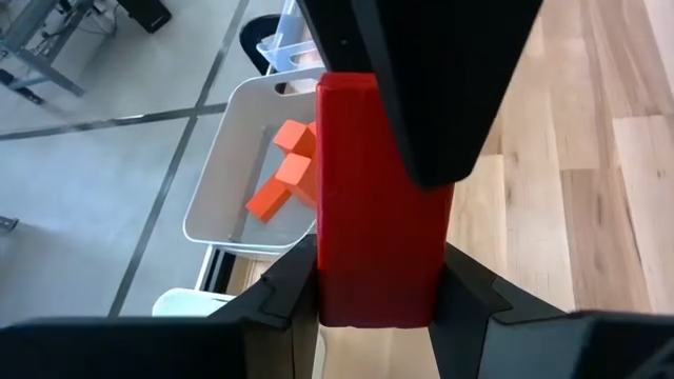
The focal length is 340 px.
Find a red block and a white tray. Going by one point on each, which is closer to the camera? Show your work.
Red block: at (382, 216), depth: about 7.6 cm
White tray: at (244, 159), depth: about 39.7 cm
Depths: 7.6 < 39.7
Closer to the camera: red block
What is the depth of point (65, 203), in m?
2.067
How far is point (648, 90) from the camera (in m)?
0.296
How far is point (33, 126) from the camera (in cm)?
275.6
